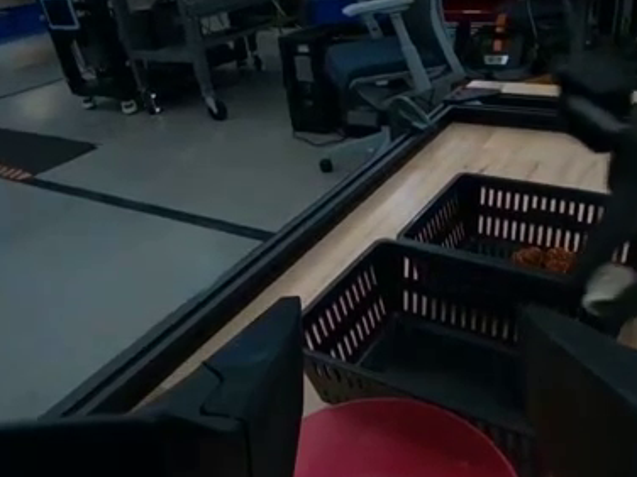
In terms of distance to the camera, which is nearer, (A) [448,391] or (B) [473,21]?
(A) [448,391]

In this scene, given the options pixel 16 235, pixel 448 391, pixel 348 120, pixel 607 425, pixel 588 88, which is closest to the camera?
pixel 607 425

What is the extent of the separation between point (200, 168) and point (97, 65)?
157.7cm

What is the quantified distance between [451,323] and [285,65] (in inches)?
113.26

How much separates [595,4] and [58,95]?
390.7 cm

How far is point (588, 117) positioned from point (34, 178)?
10.389ft

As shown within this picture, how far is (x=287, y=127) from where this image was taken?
323.9 cm

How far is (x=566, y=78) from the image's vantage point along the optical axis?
26.8cm

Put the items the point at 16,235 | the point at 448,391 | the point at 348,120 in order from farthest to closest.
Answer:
the point at 348,120
the point at 16,235
the point at 448,391

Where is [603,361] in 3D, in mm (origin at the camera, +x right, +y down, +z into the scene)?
(42, 18, 75)

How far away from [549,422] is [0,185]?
11.000ft

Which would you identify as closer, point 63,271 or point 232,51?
point 63,271

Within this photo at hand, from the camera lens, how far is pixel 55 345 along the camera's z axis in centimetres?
172.3

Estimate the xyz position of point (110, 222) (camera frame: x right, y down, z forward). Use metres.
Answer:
(-0.862, -0.068, 2.438)

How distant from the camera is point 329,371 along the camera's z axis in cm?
27.9

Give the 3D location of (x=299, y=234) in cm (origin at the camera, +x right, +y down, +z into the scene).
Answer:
(-1.5, -0.3, 46.1)

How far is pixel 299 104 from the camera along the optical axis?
308.8 cm

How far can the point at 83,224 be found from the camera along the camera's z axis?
8.066 feet

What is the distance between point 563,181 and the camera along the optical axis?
49.9 cm

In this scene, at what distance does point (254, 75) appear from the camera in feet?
14.325

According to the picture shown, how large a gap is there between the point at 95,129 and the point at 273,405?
12.714ft

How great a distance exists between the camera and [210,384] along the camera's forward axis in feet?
0.232

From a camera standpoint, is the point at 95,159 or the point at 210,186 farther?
the point at 95,159
